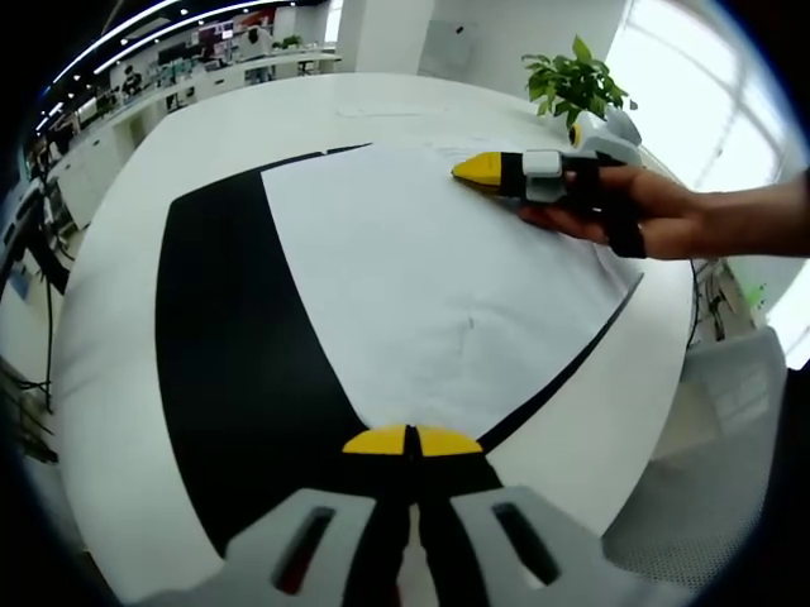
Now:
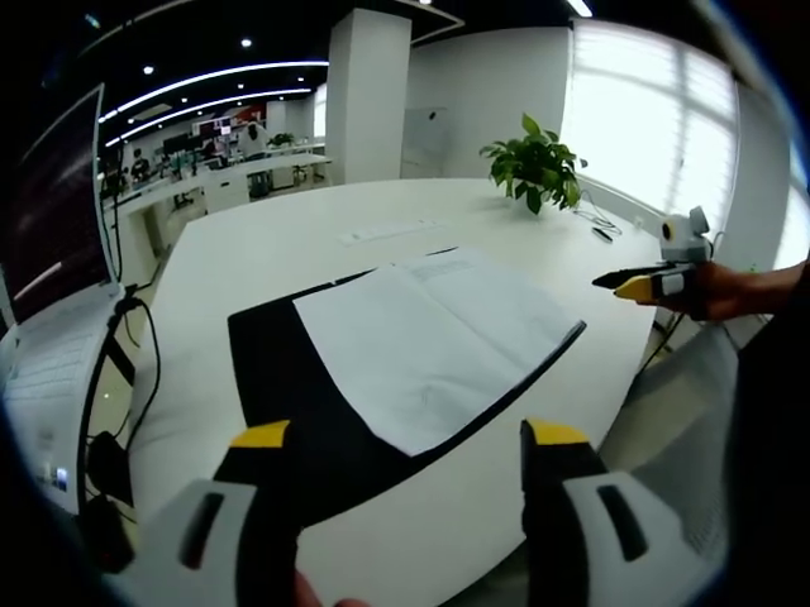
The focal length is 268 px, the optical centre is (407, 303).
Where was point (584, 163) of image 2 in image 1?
[633, 106]
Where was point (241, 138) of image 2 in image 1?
[242, 41]
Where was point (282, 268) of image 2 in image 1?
[259, 140]
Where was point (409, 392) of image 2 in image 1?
[435, 327]
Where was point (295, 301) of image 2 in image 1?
[264, 173]
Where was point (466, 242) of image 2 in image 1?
[501, 139]
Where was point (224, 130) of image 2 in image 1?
[225, 35]
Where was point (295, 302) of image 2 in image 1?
[264, 175]
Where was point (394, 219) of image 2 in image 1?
[412, 102]
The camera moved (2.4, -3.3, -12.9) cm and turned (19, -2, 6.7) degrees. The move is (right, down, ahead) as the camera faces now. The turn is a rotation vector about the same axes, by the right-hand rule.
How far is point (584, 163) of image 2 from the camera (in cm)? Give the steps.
Same point in image 1: (633, 106)
Lens distortion: too large to triangulate
Depth by eye ≈ 75.6 cm
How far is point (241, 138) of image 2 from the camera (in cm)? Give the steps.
Same point in image 1: (242, 41)
Lens distortion: too large to triangulate
Depth by eye ≈ 302.5 cm
